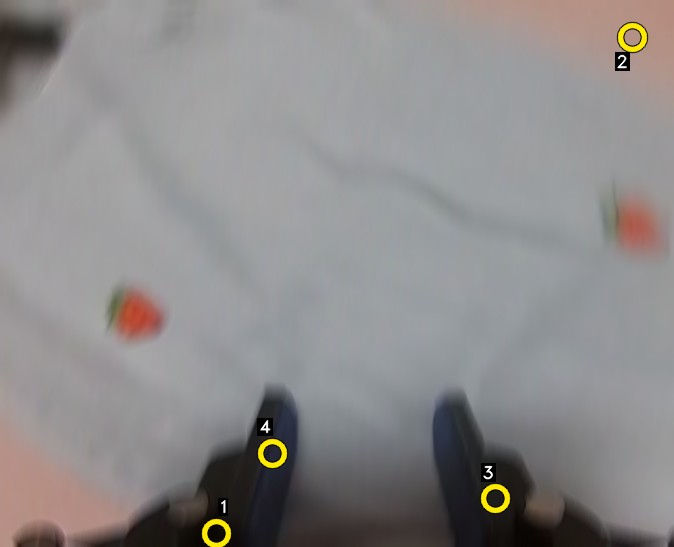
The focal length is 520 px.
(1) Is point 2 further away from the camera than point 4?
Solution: Yes.
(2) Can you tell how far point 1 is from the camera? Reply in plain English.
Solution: The distance from the camera to point 1 comes out to 0.074 m.
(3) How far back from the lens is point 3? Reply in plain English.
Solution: From where the picture was taken, point 3 is about 0.079 m away.
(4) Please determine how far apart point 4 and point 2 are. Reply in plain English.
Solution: distance from point 4 to point 2 is roughly 0.169 m
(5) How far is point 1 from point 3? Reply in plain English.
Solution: The direct distance between point 1 and point 3 works out to 0.046 m.
